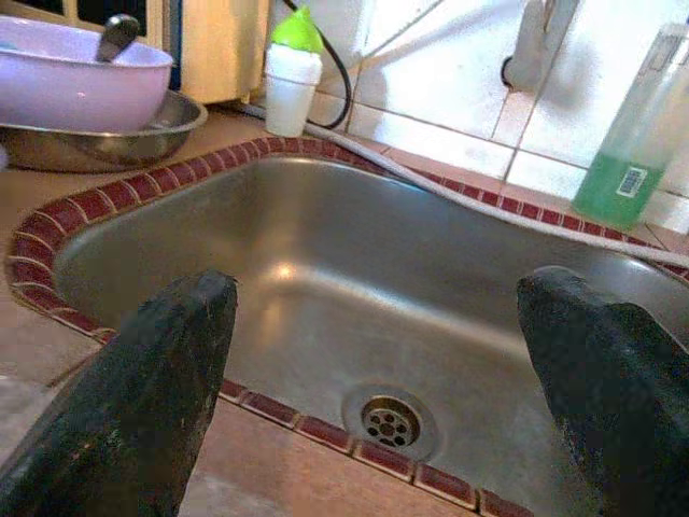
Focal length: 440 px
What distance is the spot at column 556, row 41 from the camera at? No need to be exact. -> About 418 mm
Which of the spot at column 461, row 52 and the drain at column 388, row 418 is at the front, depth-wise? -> The drain at column 388, row 418
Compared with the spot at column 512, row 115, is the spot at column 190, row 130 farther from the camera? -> No
